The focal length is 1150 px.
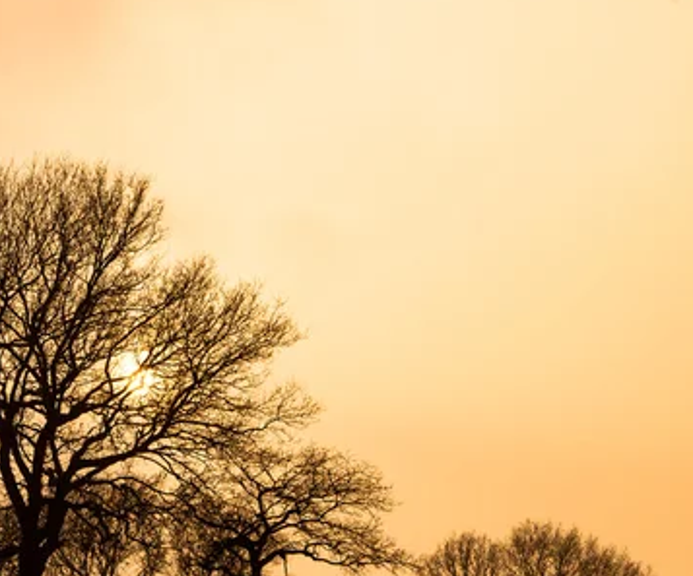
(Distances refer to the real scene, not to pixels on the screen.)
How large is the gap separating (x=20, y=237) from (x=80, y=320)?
12.1 feet

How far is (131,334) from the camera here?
138 ft

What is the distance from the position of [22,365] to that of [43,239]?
15.3ft

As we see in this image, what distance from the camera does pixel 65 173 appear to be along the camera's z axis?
1639 inches

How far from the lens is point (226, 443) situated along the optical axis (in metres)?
42.4

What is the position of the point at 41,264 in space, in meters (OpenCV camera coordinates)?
(-11.06, -0.86, 41.28)

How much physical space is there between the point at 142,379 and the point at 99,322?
2662mm

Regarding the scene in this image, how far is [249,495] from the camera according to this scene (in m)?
43.5

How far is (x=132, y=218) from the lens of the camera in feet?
139

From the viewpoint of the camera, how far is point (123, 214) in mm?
42310

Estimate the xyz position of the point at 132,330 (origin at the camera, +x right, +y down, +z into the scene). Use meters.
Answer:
(-7.88, 1.57, 42.09)

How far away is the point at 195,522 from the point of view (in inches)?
1645

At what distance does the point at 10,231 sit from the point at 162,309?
6.14 m

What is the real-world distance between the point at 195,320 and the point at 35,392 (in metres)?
6.41

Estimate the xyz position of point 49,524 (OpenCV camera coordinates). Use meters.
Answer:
(-10.72, 8.56, 40.67)

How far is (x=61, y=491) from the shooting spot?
41.3 metres

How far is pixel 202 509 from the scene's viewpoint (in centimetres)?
4226

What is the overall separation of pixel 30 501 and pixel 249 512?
8202 millimetres
